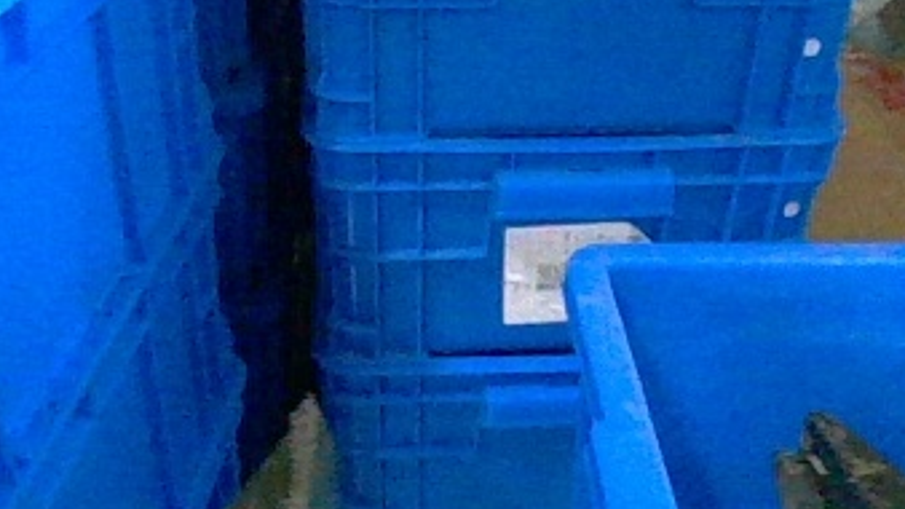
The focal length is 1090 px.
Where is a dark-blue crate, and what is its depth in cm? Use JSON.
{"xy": [448, 237], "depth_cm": 63.2}
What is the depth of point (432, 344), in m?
0.674
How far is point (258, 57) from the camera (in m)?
0.654
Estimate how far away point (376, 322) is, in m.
0.657
